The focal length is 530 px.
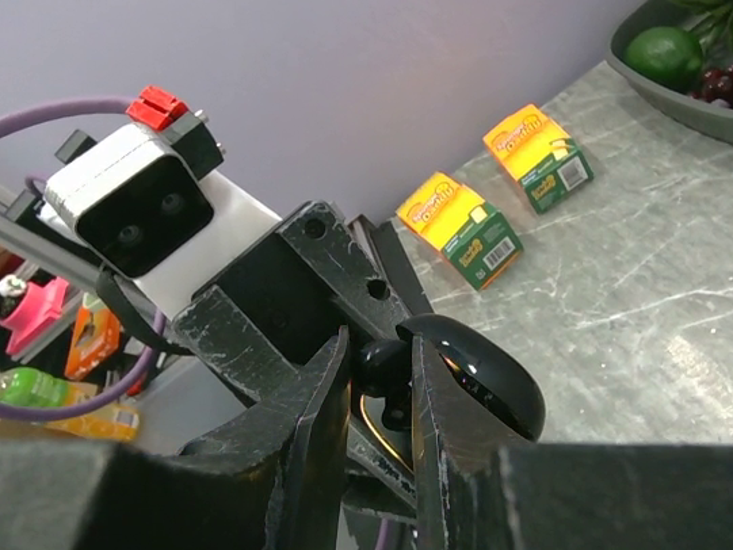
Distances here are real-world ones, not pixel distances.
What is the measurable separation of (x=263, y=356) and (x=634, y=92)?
0.588 meters

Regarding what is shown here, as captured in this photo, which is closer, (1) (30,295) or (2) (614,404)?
(2) (614,404)

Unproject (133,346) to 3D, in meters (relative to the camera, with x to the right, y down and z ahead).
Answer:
(-0.396, 0.121, 0.927)

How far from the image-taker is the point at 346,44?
0.617m

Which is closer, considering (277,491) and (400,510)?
(277,491)

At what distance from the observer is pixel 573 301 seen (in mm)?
500

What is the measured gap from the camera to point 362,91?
0.655 m

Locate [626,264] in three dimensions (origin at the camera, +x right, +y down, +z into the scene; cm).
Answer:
(24.6, -1.0, 48.7)

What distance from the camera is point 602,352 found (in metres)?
0.455

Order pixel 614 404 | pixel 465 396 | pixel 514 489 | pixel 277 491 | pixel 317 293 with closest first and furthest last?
1. pixel 514 489
2. pixel 277 491
3. pixel 465 396
4. pixel 317 293
5. pixel 614 404

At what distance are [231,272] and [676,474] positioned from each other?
0.607 feet

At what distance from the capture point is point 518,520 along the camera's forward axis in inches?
1.30

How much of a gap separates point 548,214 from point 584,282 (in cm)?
10.4

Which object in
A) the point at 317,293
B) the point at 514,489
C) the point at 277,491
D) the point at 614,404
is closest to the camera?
the point at 514,489

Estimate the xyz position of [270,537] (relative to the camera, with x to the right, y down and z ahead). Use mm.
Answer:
(-11, 30, 62)

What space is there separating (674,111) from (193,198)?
19.77 inches

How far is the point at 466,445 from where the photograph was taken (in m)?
0.075

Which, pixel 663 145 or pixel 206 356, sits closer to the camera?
pixel 206 356

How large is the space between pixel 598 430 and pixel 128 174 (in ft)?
1.298

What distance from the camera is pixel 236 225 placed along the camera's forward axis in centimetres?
21.7

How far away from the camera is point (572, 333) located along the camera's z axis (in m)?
0.482

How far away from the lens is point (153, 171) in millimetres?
181

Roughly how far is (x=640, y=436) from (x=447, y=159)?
456mm
